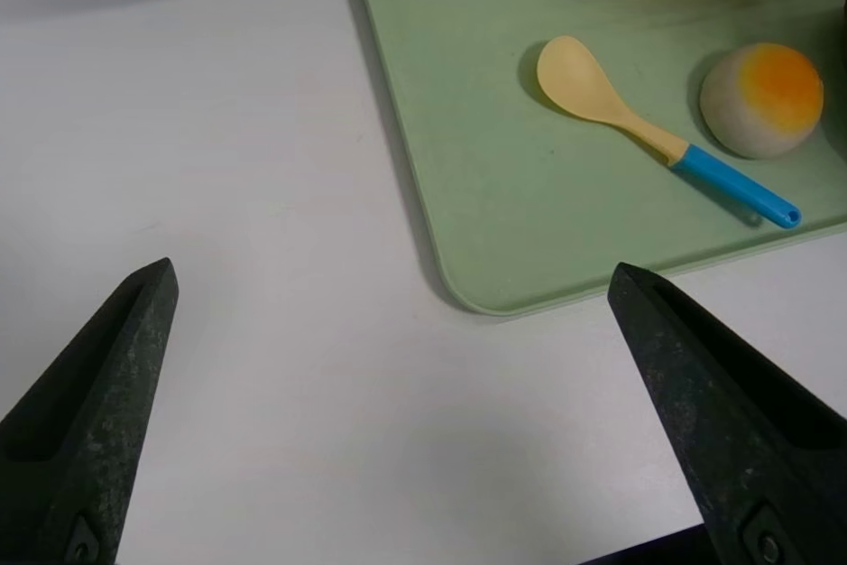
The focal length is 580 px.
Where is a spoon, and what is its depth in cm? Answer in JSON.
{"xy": [571, 76], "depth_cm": 33.9}
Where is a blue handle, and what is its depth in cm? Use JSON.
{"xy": [699, 163], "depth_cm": 33.2}
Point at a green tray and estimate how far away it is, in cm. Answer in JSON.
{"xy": [551, 199], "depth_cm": 33.7}
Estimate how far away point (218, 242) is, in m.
0.319
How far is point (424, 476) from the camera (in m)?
0.313
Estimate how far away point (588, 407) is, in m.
0.326
